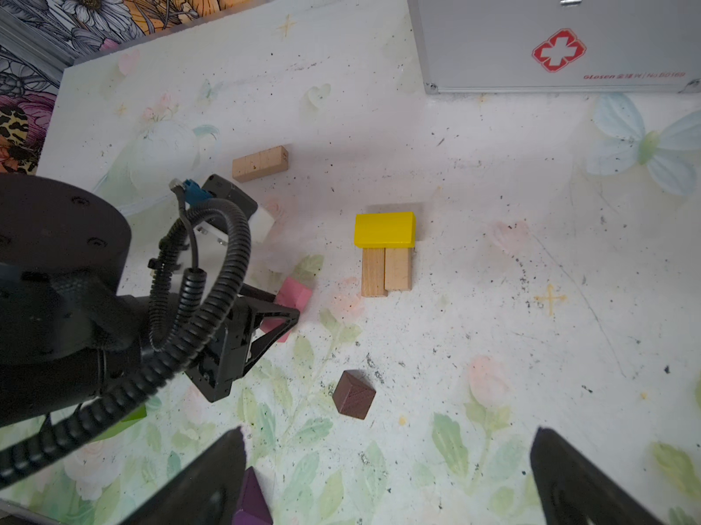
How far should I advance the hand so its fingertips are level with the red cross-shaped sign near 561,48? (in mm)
243 millimeters
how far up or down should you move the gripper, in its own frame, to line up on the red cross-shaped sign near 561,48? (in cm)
Up: 13.8 centimeters
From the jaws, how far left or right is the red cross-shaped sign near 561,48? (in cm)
Right: 15.0 centimeters
